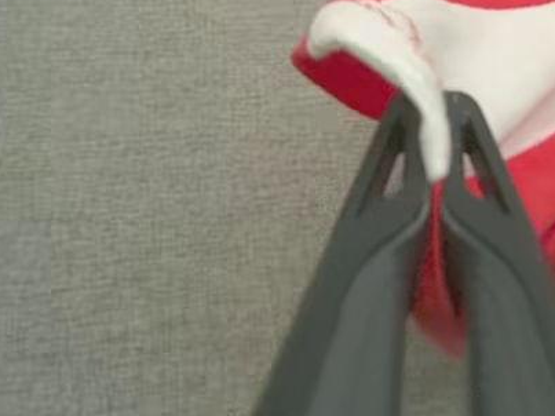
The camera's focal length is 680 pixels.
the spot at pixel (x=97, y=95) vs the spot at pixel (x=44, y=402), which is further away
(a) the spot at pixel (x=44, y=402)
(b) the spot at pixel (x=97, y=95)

b

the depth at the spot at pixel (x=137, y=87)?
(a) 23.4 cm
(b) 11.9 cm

a

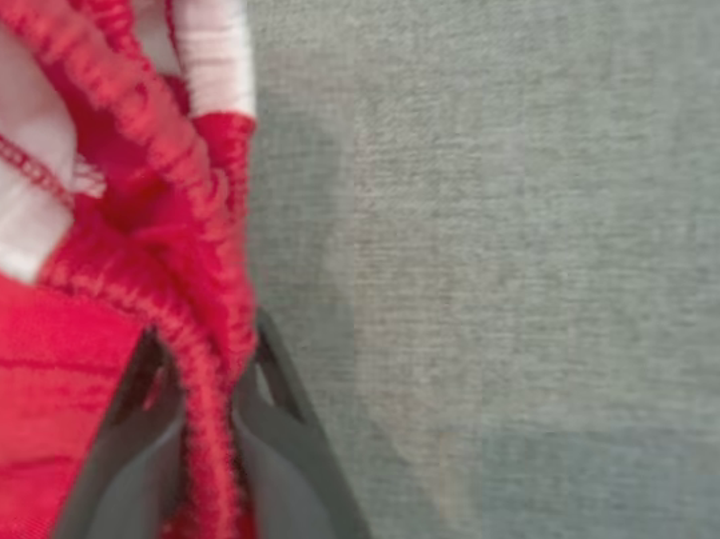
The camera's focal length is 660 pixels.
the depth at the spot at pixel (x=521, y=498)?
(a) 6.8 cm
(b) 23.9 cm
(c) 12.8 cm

c

